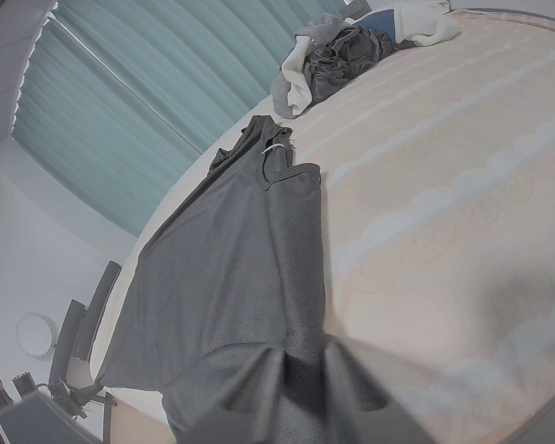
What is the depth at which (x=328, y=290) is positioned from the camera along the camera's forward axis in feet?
0.323

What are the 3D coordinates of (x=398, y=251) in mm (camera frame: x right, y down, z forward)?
(59, 13, 82)

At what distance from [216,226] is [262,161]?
121 millimetres

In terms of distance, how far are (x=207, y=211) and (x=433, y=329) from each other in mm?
380

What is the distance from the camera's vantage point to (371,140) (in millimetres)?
155

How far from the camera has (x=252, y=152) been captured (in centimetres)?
34.6

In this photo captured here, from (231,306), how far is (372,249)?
5.04 inches

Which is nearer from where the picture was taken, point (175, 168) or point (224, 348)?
point (224, 348)

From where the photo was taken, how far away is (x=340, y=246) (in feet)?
0.354

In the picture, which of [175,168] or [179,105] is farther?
[175,168]

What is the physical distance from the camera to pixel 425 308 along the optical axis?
60mm

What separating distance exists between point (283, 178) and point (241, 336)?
13.8 cm

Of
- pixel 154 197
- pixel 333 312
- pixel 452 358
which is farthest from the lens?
pixel 154 197

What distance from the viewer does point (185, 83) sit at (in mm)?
1305

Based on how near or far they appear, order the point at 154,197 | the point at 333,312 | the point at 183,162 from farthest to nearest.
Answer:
the point at 154,197, the point at 183,162, the point at 333,312

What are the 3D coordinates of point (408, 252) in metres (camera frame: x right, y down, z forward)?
(0.063, 0.014, 0.078)

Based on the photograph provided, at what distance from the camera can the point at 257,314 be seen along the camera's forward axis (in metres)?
0.132

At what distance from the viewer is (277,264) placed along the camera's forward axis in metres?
0.141

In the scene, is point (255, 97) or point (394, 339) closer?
point (394, 339)

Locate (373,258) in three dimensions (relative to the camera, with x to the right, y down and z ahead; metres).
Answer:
(0.049, 0.018, 0.089)

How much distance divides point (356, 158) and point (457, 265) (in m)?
0.118

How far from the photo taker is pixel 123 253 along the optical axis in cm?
214.1

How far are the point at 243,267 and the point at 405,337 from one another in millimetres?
150
